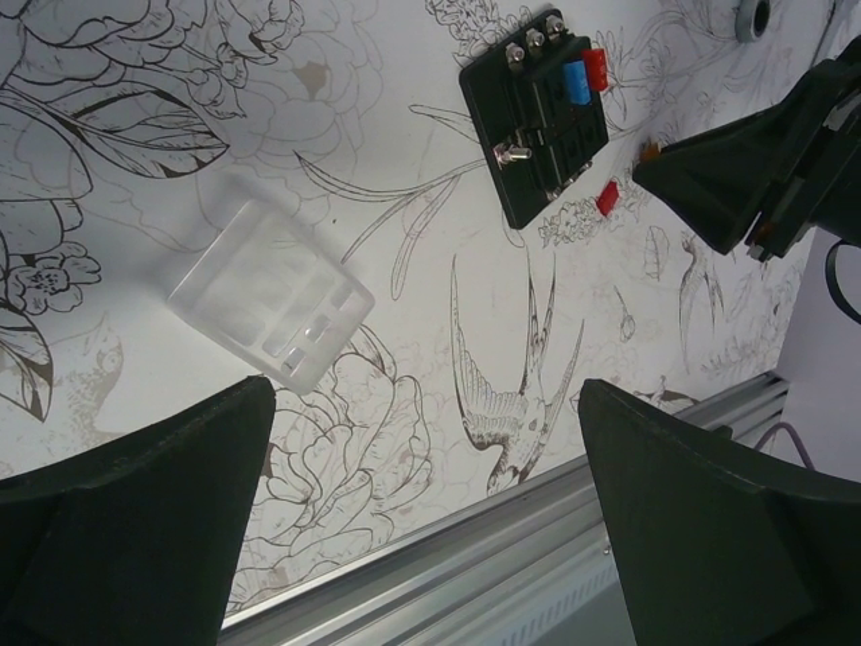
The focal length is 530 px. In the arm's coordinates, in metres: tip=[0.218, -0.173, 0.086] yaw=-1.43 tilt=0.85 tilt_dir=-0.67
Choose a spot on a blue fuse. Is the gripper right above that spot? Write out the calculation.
Blue fuse: at (575, 70)
Where the gripper would land: (313, 334)
Offset right in the picture ~ 0.136 m
Offset up in the picture ~ 0.098 m
Picture right, in the arm's axes = (cos(yaw), sin(yaw)) = (cos(-1.43), sin(-1.43)) = (0.140, -0.990)
Picture up, in the arm's axes = (-sin(yaw), cos(yaw)) = (0.990, 0.140)
Move = offset right * picture right + offset up * picture up = 0.136 * (0.140, -0.990) + 0.098 * (0.990, 0.140) = (0.116, -0.121) m
Target = tip + move = (0.218, -0.173) + (0.116, -0.121) = (0.334, -0.294) m
Length of the move = sqrt(0.116**2 + (-0.121)**2) = 0.168 m
Lined up (within 0.02 m)? 0.168 >= 0.02, so no
